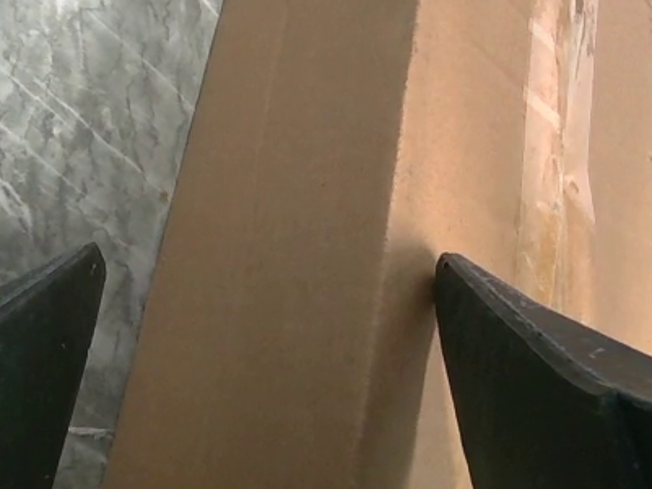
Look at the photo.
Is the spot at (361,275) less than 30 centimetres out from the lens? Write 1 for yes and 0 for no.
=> 1
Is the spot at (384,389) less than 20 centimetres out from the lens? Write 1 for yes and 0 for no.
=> 1
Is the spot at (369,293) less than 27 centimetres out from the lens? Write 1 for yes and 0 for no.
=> 1
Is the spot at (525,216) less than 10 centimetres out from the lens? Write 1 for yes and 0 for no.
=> 0
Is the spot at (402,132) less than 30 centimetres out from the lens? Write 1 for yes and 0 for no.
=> 1
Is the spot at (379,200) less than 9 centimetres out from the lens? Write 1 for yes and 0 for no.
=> 0
